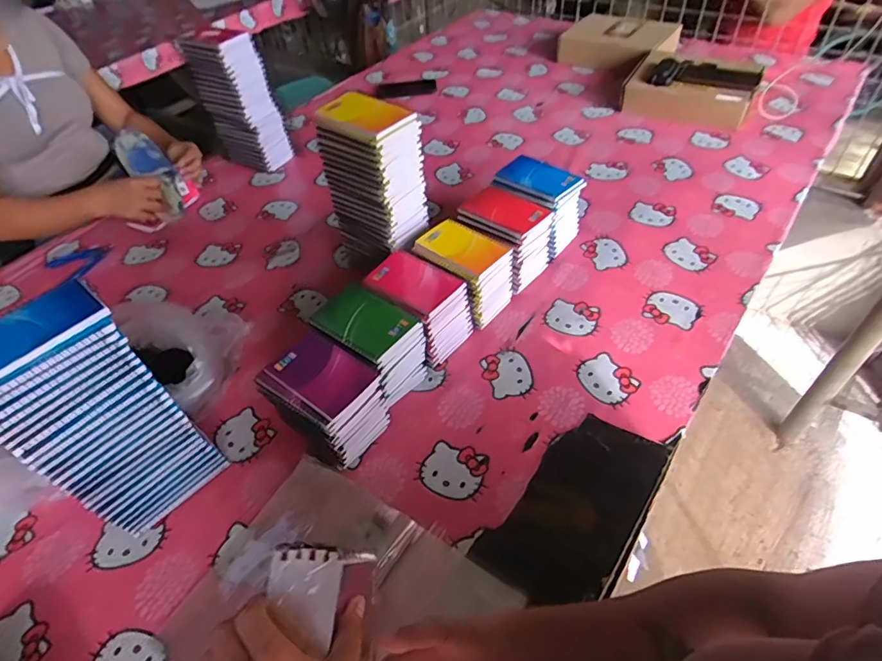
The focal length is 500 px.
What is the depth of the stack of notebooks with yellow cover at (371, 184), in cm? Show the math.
Endpoints: (363, 93), (377, 257)
True size ≈ 26.3 cm
Size in the image = √((377 − 363)² + (257 − 93)²) = 165 px
Distance = focal length × true size ÷ size in the image = 500 × 26.3 ÷ 165 = 79.7 cm
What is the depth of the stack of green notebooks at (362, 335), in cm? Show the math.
Endpoints: (338, 293), (421, 382)
True size ≈ 17.1 cm
Size in the image = √((421 − 338)² + (382 − 293)²) = 122 px
Distance = focal length × true size ÷ size in the image = 500 × 17.1 ÷ 122 = 70.1 cm
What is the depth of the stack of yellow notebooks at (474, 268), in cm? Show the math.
Endpoints: (438, 223), (507, 304)
True size ≈ 17.0 cm
Size in the image = √((507 − 438)² + (304 − 223)²) = 106 px
Distance = focal length × true size ÷ size in the image = 500 × 17.0 ÷ 106 = 80.2 cm
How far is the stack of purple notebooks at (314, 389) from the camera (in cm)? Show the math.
Endpoints: (290, 347), (371, 444)
True size ≈ 16.4 cm
Size in the image = √((371 − 290)² + (444 − 347)²) = 126 px
Distance = focal length × true size ÷ size in the image = 500 × 16.4 ÷ 126 = 65.1 cm
